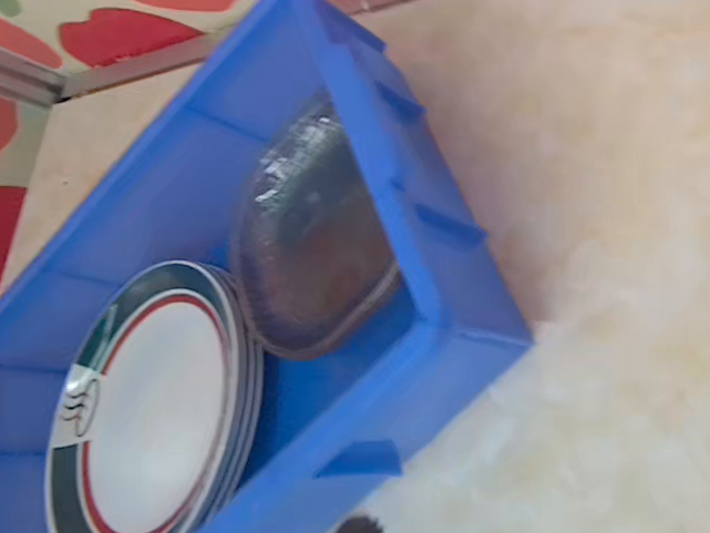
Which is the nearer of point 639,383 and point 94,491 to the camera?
point 639,383

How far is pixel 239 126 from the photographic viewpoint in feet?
1.676

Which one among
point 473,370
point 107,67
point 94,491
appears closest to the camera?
point 473,370

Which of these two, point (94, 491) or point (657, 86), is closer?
point (657, 86)

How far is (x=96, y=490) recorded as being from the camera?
576 mm

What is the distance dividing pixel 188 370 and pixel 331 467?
0.636 feet

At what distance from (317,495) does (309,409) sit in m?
0.086

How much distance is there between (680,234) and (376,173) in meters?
0.148

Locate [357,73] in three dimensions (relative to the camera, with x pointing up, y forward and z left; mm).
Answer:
(92, 377, -3)

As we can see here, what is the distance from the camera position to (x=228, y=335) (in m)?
0.515

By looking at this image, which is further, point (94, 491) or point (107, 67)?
point (107, 67)

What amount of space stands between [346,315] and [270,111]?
14.4 centimetres

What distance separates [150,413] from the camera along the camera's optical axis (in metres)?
0.565

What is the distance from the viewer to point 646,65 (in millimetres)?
363

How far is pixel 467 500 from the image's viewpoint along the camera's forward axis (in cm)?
39.8

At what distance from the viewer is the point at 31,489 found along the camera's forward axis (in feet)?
1.926

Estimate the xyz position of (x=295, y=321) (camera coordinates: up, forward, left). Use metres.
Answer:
(-0.028, 0.481, 0.029)

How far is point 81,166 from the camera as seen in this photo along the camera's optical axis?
2.562ft

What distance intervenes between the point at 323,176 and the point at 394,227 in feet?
0.557

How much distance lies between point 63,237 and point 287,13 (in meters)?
0.207

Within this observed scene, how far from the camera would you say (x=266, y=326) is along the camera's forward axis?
1.606ft

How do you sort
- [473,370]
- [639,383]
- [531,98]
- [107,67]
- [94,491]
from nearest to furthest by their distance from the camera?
[639,383]
[473,370]
[531,98]
[94,491]
[107,67]

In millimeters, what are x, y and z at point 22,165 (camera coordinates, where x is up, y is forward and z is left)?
(112, 913, 339)
